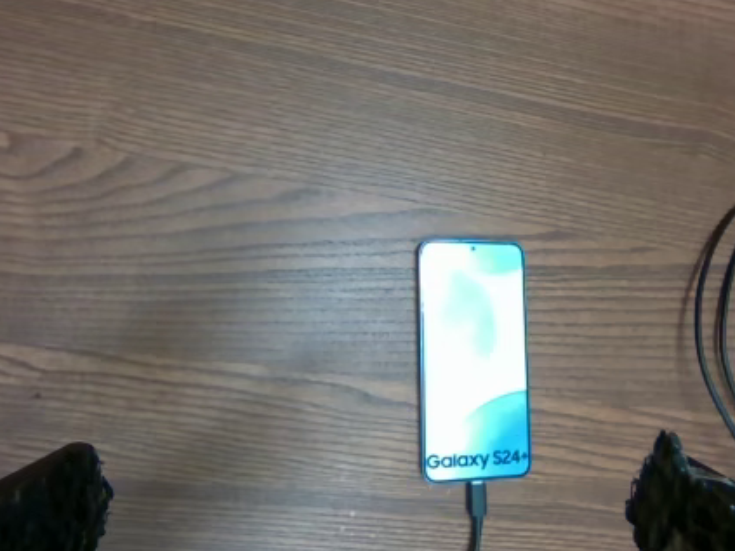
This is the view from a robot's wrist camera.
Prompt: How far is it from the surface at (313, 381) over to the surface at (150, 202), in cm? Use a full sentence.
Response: The actual distance between the surface at (313, 381) and the surface at (150, 202) is close to 15.0 cm.

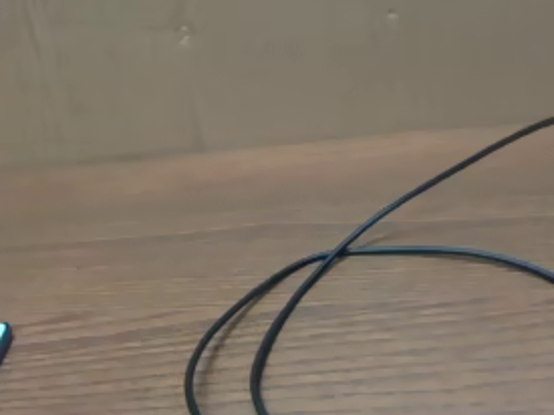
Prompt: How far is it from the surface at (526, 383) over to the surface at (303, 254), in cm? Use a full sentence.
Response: The actual distance between the surface at (526, 383) and the surface at (303, 254) is close to 17.9 cm.

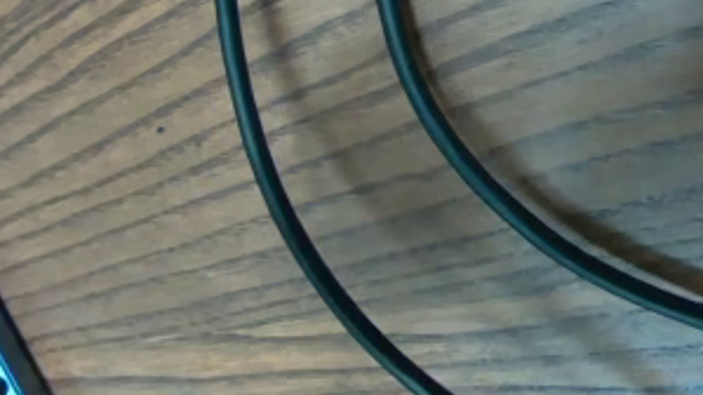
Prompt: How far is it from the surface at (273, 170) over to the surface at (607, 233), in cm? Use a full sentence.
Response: The actual distance between the surface at (273, 170) and the surface at (607, 233) is close to 7.0 cm.

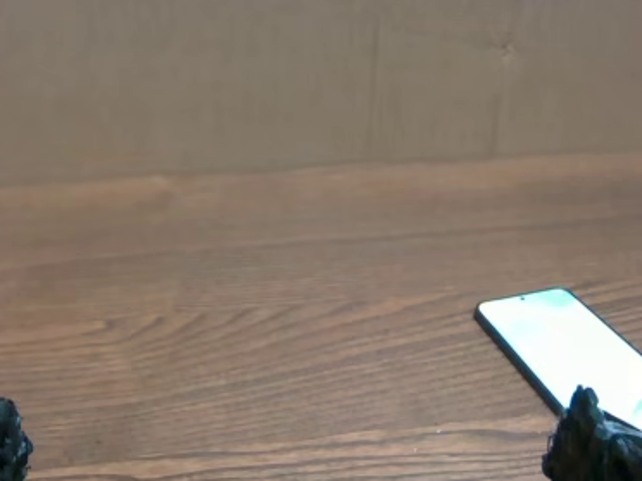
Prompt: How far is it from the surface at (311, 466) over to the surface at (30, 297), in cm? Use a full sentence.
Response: The actual distance between the surface at (311, 466) and the surface at (30, 297) is close to 25.7 cm.

